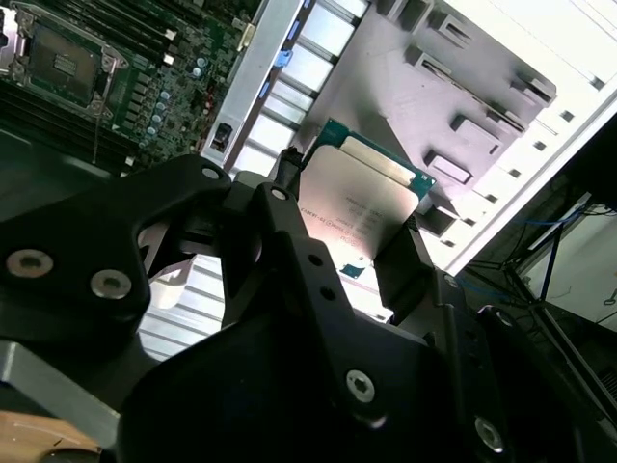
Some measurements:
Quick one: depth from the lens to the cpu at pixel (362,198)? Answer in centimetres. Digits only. 14.9
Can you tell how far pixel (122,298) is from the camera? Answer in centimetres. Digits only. 6.6
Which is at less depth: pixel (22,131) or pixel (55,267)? pixel (55,267)
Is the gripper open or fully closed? Partly open, around a chip
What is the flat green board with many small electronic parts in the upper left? It is a computer circuit board, such as a motherboard.
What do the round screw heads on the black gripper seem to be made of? They seem to be made of metal.
